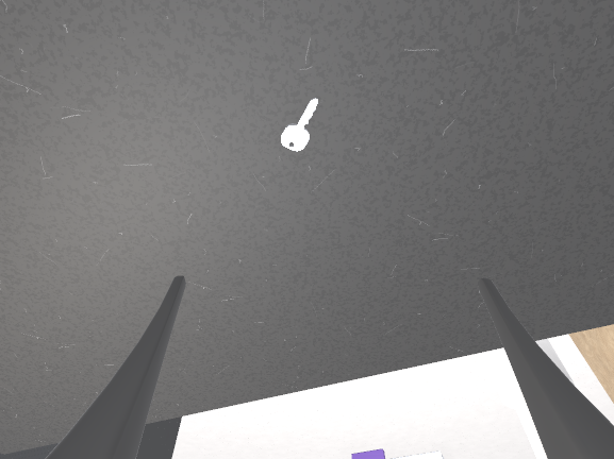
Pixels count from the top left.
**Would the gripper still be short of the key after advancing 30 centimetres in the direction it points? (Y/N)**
N.

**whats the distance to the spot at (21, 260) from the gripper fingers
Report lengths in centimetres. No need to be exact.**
36 centimetres.

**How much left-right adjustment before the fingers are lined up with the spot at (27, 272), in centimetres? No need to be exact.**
Left: 28 centimetres.

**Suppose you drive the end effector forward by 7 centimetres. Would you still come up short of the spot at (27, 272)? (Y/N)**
Y.

